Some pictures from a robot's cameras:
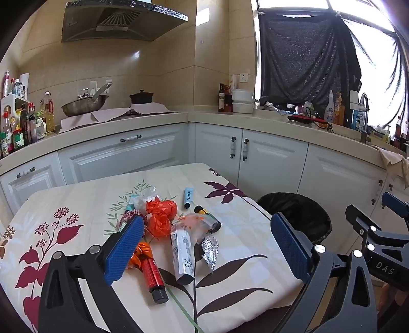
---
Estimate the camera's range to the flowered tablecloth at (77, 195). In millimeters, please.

366 mm

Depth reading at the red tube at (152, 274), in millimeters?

174 mm

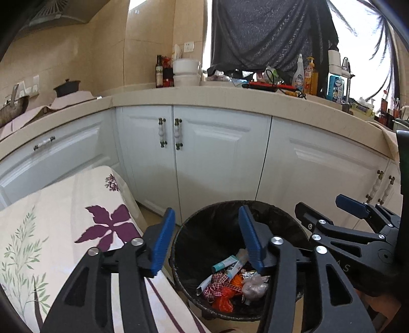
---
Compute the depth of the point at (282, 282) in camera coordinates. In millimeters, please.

48 mm

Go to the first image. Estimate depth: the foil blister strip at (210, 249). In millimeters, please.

234 mm

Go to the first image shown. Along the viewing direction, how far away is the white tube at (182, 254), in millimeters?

204 mm

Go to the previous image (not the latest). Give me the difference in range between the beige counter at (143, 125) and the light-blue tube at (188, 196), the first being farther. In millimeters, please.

384 mm

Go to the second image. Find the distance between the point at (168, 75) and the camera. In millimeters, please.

860 mm

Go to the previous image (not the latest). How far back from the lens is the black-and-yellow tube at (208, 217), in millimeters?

273 mm

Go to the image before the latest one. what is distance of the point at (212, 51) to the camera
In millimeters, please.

1027 mm

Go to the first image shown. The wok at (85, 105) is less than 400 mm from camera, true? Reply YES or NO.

NO

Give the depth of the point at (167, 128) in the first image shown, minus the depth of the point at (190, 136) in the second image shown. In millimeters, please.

354 mm

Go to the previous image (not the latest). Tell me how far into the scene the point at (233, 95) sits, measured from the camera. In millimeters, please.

1136 mm

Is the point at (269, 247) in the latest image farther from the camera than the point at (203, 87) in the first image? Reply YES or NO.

NO

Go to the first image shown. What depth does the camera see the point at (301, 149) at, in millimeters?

606 mm

